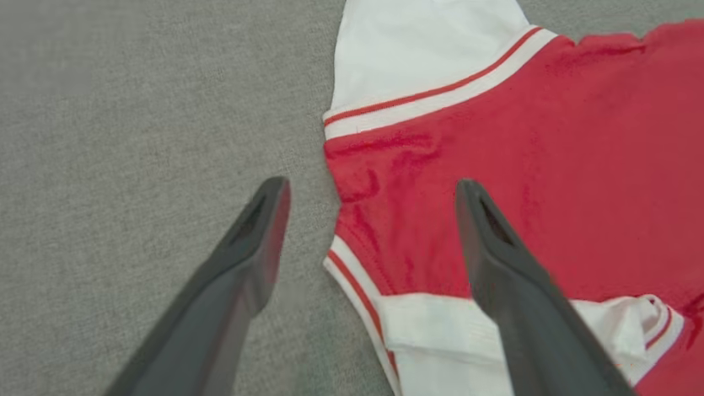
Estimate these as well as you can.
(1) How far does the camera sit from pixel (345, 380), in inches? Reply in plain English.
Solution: Pixel (345, 380) sits 7.6 inches from the camera.
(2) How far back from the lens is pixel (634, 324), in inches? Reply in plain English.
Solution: From the lens, pixel (634, 324) is about 7.4 inches away.
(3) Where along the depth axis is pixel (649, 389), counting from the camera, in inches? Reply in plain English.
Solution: The range from the camera to pixel (649, 389) is 7.8 inches.
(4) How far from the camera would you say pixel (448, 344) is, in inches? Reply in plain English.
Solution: Looking through the camera, pixel (448, 344) is about 7.4 inches away.
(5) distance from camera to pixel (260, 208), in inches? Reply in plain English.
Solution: Seen from the camera, pixel (260, 208) lies at a depth of 3.7 inches.
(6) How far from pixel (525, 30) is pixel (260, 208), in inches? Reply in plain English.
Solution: The direct distance between pixel (260, 208) and pixel (525, 30) works out to 9.4 inches.
